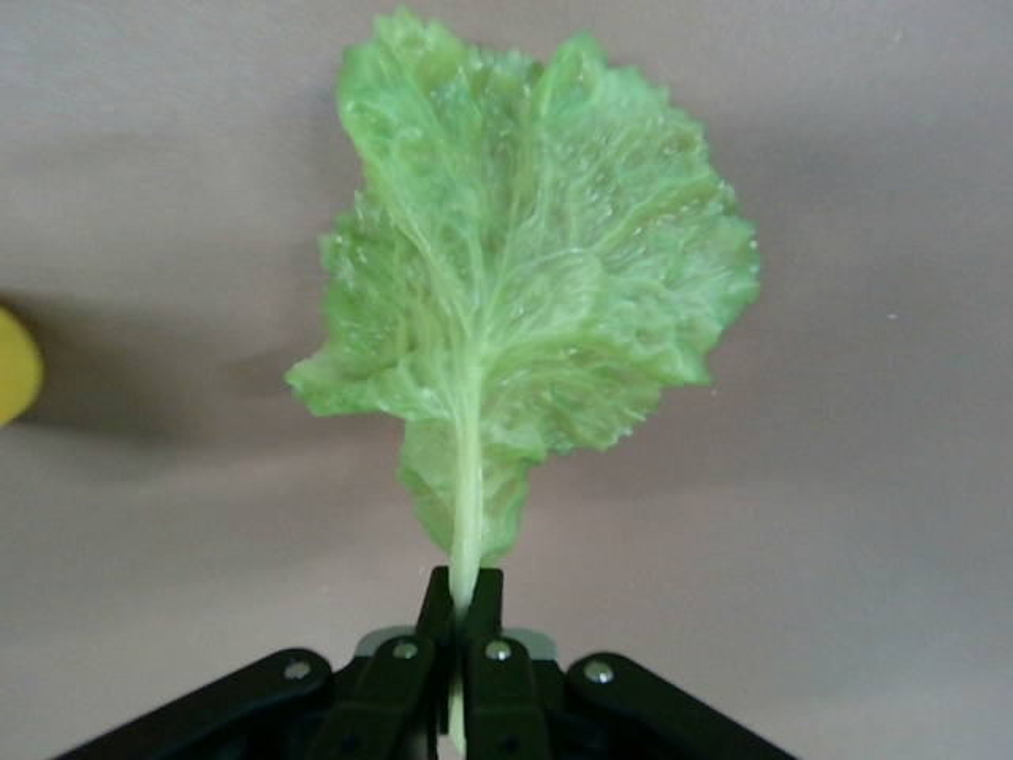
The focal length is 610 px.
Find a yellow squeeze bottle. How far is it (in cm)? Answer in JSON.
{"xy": [13, 364], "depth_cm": 18.2}
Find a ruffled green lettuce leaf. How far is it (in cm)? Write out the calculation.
Position in the image: (523, 317)
Edge pixels: (313, 413), (661, 88)
Apparent size = √((661 - 313)² + (413 - 88)²) = 476 px
True size ≈ 14.0 cm
Depth = focal length × true size / apparent size = 610 × 14.0 / 476 = 17.9 cm
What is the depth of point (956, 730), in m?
0.306
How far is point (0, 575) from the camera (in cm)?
23.0
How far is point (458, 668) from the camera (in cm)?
13.9
